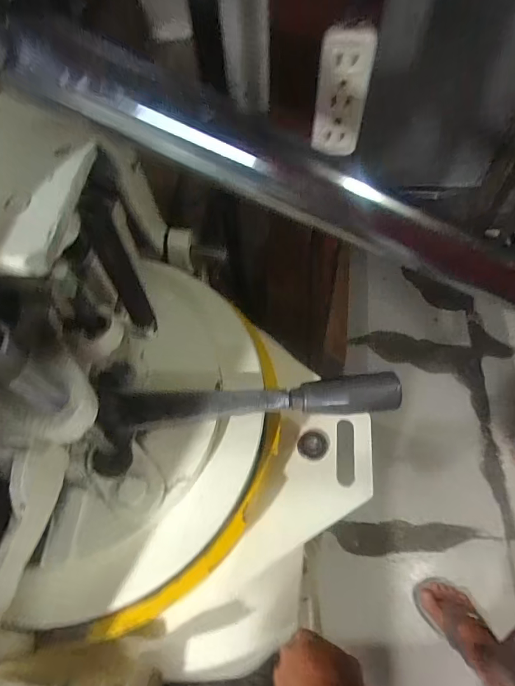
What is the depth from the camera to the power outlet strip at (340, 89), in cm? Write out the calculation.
Opposite edges: (357, 24), (333, 156)
Actual size parallel to the image plane: about 11.9 cm
Size in the image = sqrt((357 - 333)^2 + (156 - 24)^2) = 134 px
Focal length: about 430 px
Distance from the camera = focal length * actual size / size in the image = 430 * 11.9 / 134 = 38.2 cm
